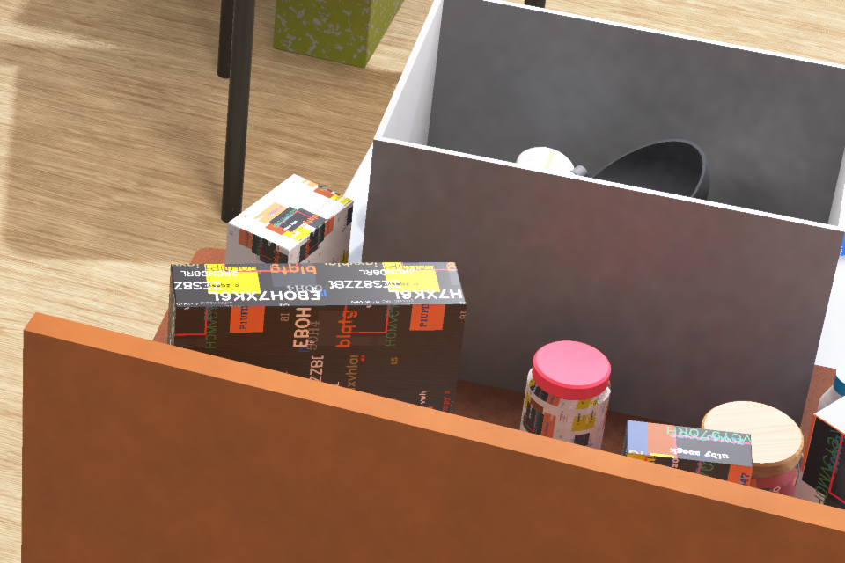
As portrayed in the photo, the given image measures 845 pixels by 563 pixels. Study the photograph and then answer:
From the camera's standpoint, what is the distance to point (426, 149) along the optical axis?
2107mm

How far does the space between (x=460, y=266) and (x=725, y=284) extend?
0.22 metres

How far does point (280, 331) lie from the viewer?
5.963ft

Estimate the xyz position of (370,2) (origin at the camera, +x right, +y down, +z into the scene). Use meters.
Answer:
(-0.078, -0.415, 3.919)

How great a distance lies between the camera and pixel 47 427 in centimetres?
166.7

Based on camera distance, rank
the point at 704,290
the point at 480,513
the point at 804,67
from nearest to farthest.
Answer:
the point at 480,513 → the point at 704,290 → the point at 804,67

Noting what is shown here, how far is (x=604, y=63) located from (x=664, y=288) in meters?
0.28

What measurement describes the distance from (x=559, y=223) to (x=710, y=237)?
0.12 metres

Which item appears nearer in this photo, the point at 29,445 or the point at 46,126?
the point at 29,445

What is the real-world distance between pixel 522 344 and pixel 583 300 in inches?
2.81

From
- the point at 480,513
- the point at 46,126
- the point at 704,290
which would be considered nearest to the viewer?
the point at 480,513

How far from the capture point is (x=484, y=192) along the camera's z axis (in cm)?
211.8

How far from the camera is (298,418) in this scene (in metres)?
1.61

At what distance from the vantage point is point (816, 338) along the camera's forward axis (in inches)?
83.83

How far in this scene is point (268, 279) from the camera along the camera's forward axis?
183.0 centimetres

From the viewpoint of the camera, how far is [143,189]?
3670mm

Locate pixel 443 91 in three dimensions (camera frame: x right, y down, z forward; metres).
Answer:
(0.019, -0.171, 2.374)

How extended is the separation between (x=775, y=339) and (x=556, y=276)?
0.18m

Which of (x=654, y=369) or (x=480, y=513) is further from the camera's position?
(x=654, y=369)

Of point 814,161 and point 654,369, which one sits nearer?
point 654,369

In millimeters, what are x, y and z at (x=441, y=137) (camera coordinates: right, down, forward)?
(17, -131, 2401)

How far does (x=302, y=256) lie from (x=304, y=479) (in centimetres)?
50.9

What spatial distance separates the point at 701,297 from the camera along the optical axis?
6.991 ft
